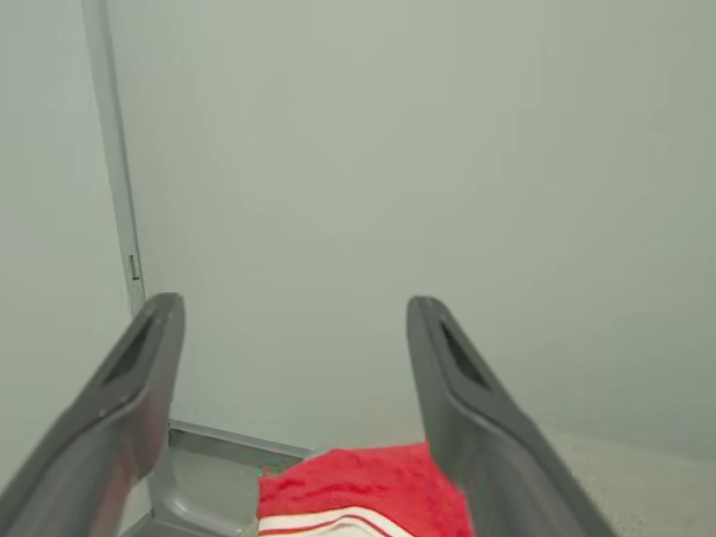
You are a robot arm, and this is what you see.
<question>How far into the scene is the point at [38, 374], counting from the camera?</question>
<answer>58.7 centimeters</answer>
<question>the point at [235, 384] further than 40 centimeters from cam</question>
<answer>yes</answer>
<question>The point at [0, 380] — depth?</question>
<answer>54.3 centimeters</answer>
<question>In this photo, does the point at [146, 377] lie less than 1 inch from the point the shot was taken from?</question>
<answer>no</answer>
